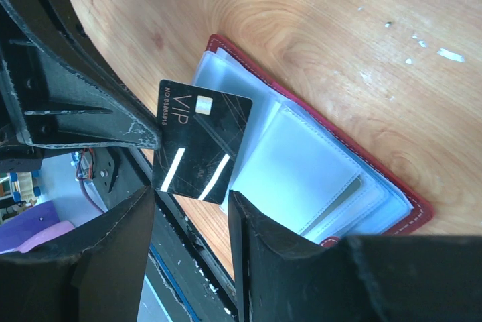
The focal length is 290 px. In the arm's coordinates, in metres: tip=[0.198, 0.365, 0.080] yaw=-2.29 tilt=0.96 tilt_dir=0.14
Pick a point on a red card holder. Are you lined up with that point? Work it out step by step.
Red card holder: at (422, 214)
Going straight down, the gripper lands at: (256, 169)
Error right in the picture ≈ 0.087 m
Error up in the picture ≈ -0.001 m
Picture right, in the arm's axes = (cos(yaw), sin(yaw)) = (cos(-2.29), sin(-2.29)) = (-0.659, -0.752)
Picture up, in the arm's axes = (-sin(yaw), cos(yaw)) = (0.752, -0.659)
Move = error right · picture right + error up · picture up = 0.087 · (-0.659, -0.752) + (-0.001) · (0.752, -0.659) = (-0.058, -0.065) m
Target = tip + move = (0.198, 0.365) + (-0.058, -0.065) = (0.140, 0.300) m
Length of the move = √((-0.058)² + (-0.065)²) = 0.087 m
Lined up (within 0.02 m)? 0.087 ≥ 0.02, so no
